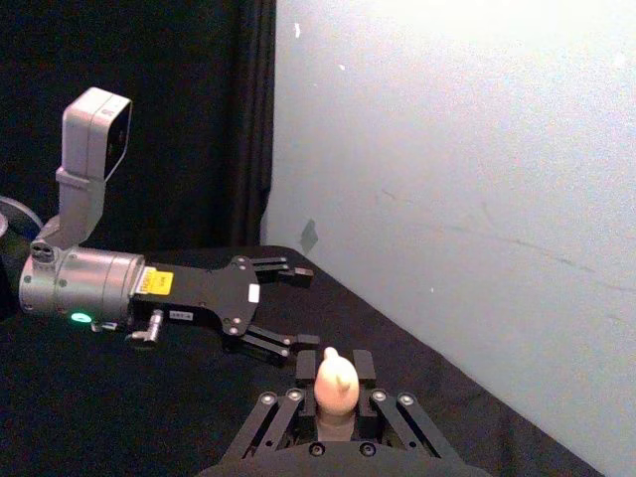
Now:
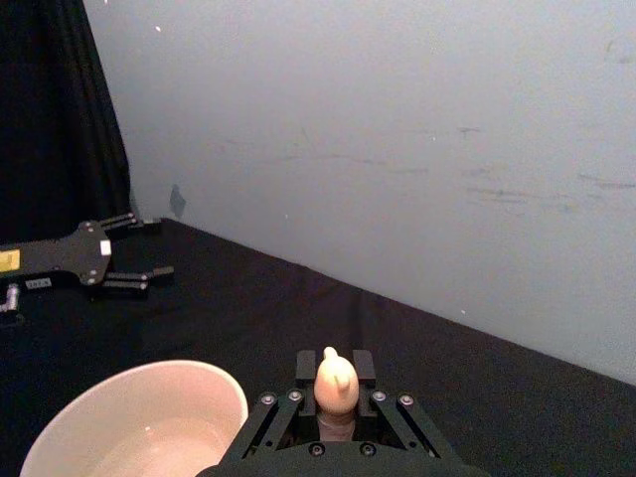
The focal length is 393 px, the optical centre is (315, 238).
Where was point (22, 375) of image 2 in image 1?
[134, 393]
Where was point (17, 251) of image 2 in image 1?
[170, 275]
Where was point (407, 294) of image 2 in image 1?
[580, 441]
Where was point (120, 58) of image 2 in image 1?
[294, 89]
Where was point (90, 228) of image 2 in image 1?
[243, 265]
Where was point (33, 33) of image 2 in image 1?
[226, 57]
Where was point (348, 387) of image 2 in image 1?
moved
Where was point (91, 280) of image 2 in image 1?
[234, 330]
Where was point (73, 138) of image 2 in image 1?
[229, 154]
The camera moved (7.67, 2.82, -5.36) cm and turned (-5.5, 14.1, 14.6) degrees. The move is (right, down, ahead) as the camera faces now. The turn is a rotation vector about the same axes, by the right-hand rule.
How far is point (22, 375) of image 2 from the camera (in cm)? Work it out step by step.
Match in image 1: (134, 393)
Lens distortion: small
Without the rotation = (134, 393) rotated by (5.5, -14.1, -14.6) degrees = (60, 427)
Parallax in y = 427 - 375 = 52 px
Pixels from centre = 427 - 238 = 189 px
Depth = (focal length * move down - pixels from centre * move ahead) / parallax = (393 * 2.82 - 189 * (-5.36)) / 52 = (1108.26 - (-1013.04)) / 52 = 2121.3 / 52 = 40.8 cm
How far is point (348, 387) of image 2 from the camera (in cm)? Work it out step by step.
Match in image 1: it moved, so can't triangulate
Estimated depth ≈ 13.5 cm
